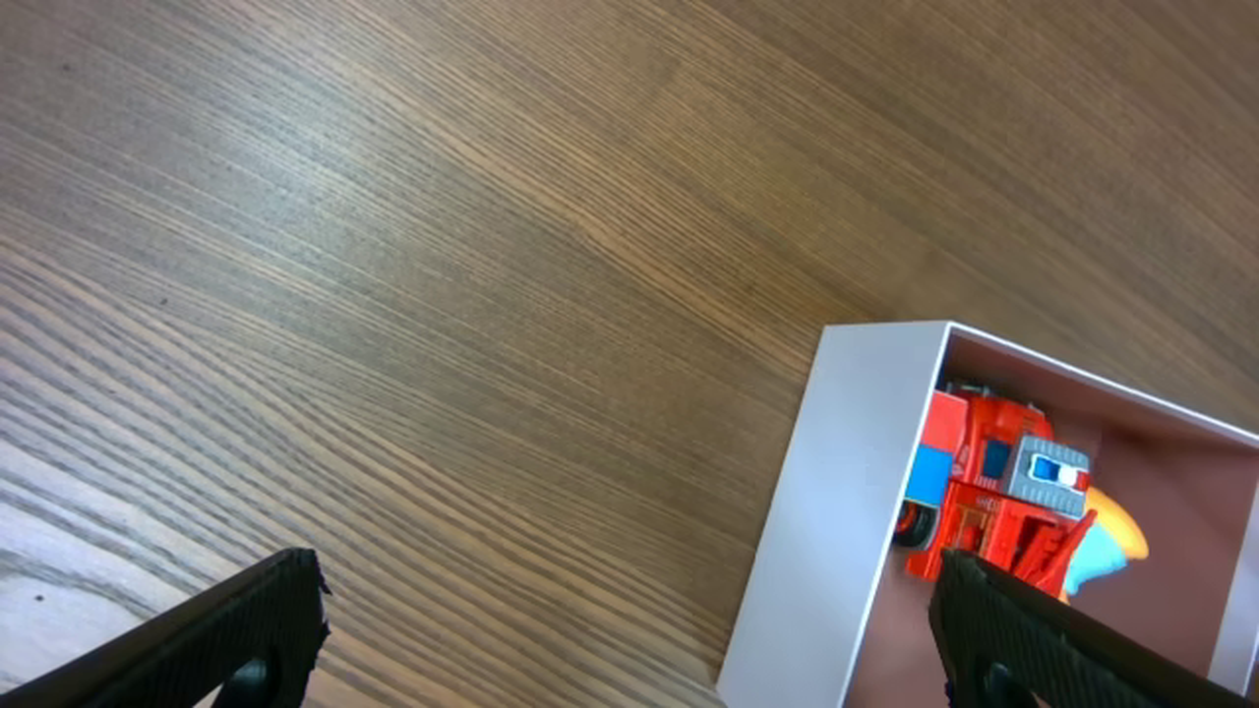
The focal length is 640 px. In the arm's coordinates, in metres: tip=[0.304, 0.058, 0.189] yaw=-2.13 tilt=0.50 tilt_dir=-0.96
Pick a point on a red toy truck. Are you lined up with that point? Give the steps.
Red toy truck: pixel (998, 480)
Spot straight below the gripper: (536, 427)
Error right in the image ~ 0.201 m
Error up in the image ~ -0.020 m
Image right, in the arm's axes = (cos(yaw), sin(yaw)) = (cos(-2.13), sin(-2.13)) = (-0.531, -0.848)
Image up, in the arm's axes = (-sin(yaw), cos(yaw)) = (0.848, -0.531)
Move = error right * image right + error up * image up = 0.201 * (-0.531, -0.848) + (-0.020) * (0.848, -0.531) = (-0.124, -0.160) m
New position = tip + move = (0.304, 0.058) + (-0.124, -0.160) = (0.180, -0.102) m
Distance to move = sqrt((-0.124)**2 + (-0.160)**2) = 0.202 m
Lined up (within 0.02 m)? 0.202 >= 0.02, so no
